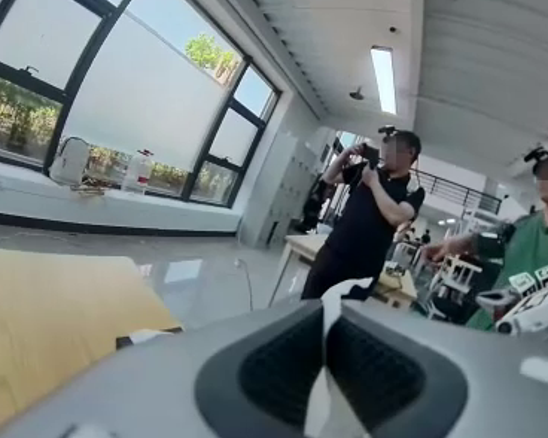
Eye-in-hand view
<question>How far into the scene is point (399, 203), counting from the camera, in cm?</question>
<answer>I'd say 107.0 cm.</answer>
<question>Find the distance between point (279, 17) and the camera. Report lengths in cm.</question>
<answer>Depth: 195.8 cm.</answer>
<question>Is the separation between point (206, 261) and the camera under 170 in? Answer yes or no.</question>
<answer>Yes.</answer>
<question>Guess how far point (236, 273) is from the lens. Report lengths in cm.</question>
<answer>It's about 247.0 cm away.</answer>
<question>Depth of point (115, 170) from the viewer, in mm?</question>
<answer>I'd say 2115 mm.</answer>
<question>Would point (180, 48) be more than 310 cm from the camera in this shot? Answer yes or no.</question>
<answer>No.</answer>
